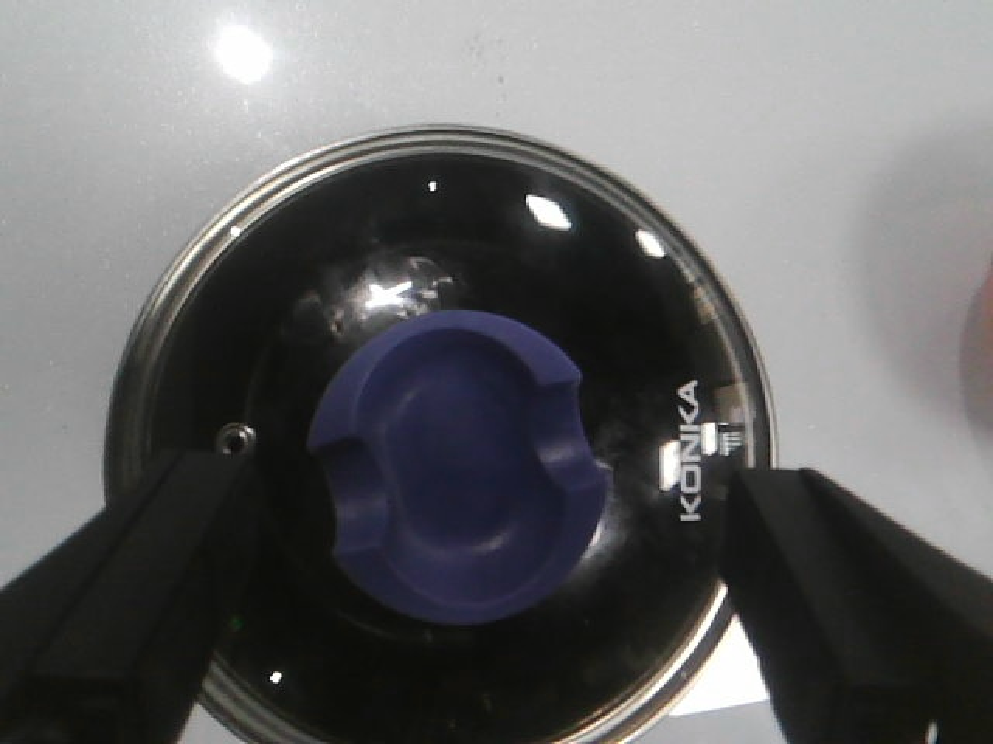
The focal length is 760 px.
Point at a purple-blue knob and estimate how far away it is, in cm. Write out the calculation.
Location: (458, 467)
Edges: (416, 318), (500, 619)
Span in the image = √((500 - 416)² + (619 - 318)²) = 313 px
Actual span ≈ 6.0 cm
Depth = focal length · actual span / span in the image = 760 · 6.0 / 313 = 14.6 cm
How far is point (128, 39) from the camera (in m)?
0.287
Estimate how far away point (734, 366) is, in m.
0.199
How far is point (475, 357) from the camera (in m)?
0.153
